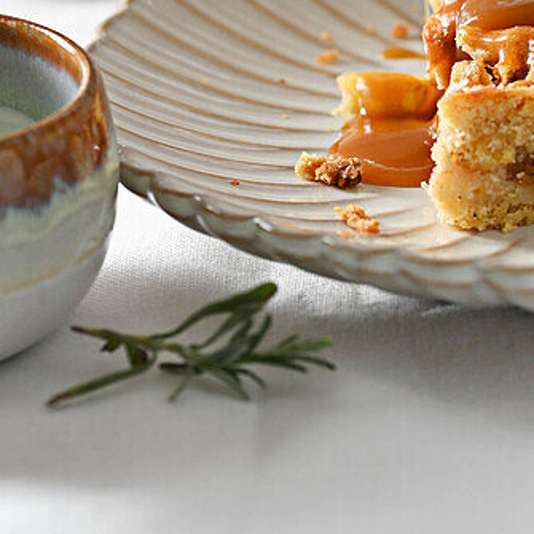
[INFO] depth of the green rosemary sprig at pixel <208, 353>: 0.58 m
[INFO] object length the green rosemary sprig at pixel <208, 353>: 0.05 m
